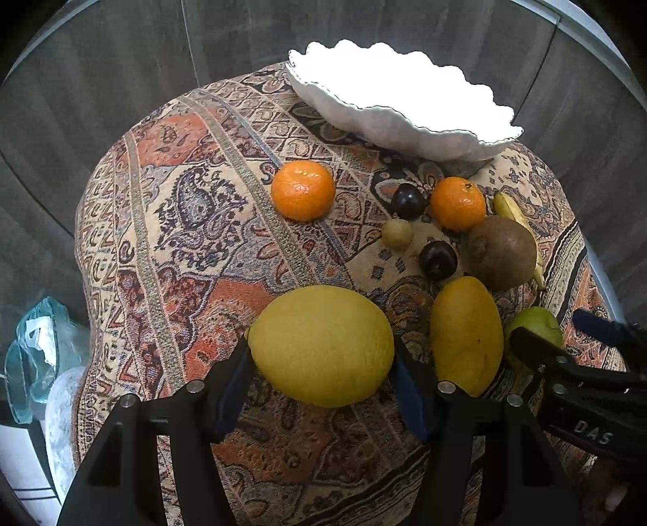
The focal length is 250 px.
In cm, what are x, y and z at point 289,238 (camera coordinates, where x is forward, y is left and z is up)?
(17.2, 2.2, 2.5)

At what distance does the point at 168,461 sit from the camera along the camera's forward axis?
0.10 meters

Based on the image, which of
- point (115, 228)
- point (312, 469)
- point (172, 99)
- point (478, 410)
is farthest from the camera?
point (172, 99)

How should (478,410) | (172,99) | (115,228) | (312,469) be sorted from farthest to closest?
(172,99), (115,228), (312,469), (478,410)

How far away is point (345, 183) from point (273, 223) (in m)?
0.07

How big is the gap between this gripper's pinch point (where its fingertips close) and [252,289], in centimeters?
5.4

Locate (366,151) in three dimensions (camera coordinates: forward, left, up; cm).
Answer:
(22.1, -4.5, 12.1)

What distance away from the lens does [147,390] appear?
11.8 cm

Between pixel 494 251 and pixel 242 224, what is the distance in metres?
0.18

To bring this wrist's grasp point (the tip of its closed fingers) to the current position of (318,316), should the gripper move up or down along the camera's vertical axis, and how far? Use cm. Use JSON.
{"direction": "up", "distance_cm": 2.0}

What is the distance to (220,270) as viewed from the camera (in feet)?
0.51

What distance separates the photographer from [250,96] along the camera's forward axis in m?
0.27

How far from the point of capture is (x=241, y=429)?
11.6 centimetres

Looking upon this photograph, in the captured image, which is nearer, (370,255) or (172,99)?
(370,255)

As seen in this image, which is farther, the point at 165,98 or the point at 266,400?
the point at 165,98

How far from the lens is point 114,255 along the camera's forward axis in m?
0.15

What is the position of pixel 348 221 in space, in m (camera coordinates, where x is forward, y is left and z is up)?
(0.183, -0.021, 0.040)

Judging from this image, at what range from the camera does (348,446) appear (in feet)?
0.38

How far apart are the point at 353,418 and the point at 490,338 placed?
0.295 ft

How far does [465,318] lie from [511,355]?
5.6 cm

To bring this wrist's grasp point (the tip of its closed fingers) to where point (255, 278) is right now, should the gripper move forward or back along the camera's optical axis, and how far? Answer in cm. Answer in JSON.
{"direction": "forward", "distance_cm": 2.5}

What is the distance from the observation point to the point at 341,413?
0.410 feet

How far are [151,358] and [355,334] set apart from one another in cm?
13.3

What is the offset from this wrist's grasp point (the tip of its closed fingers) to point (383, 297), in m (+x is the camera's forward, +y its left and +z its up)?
(0.027, -0.041, 0.020)

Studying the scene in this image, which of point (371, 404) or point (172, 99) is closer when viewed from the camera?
point (371, 404)

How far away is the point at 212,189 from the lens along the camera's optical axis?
18.8 cm
